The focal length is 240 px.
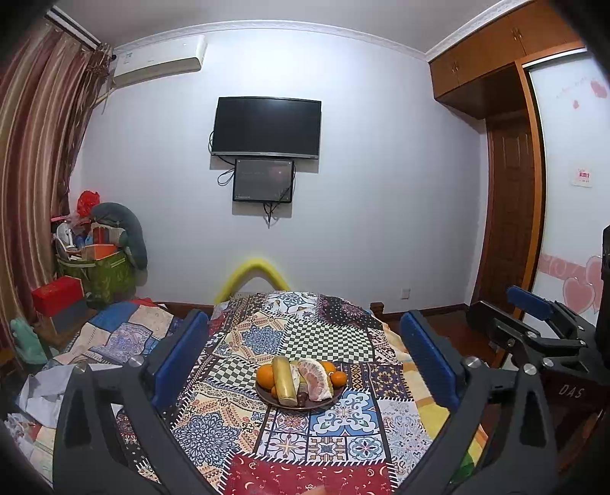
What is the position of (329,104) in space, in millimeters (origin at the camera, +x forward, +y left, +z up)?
(1488, -177, 1036)

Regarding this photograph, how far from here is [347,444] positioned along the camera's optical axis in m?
0.29

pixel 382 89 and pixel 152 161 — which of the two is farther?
pixel 382 89

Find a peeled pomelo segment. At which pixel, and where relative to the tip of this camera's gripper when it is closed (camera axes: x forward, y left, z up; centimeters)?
[315, 379], offset (30.4, -2.0, -24.6)

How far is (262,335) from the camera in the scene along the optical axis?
66.5 cm

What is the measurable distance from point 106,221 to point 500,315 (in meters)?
1.91

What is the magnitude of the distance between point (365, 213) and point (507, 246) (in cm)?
137.1

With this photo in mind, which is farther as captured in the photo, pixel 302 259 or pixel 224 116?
pixel 302 259

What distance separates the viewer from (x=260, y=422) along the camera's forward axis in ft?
1.11

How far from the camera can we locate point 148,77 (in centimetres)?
119.7

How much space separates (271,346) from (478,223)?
2259 millimetres

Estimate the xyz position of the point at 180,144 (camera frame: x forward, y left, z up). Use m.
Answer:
(1.391, 0.898, 0.727)

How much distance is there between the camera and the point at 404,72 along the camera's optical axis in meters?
1.50

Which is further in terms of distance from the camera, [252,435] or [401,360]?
[401,360]

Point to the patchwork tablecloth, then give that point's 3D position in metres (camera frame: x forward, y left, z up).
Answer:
(328, 343), at (0.653, -0.067, -0.290)

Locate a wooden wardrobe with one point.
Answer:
[507, 213]

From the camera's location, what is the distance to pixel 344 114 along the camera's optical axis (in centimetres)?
151.7

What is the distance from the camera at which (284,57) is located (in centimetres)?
136.0

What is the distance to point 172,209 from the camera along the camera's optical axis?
1.47 m

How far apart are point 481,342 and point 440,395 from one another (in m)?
2.17
